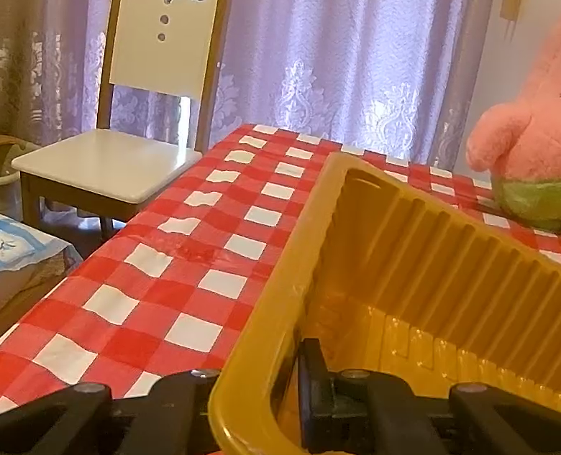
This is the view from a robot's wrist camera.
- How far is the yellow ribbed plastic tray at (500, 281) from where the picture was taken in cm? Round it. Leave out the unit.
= 28
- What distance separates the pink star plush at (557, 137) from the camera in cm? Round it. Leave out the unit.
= 47
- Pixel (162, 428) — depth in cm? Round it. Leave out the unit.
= 8
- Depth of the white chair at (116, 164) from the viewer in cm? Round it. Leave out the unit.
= 137
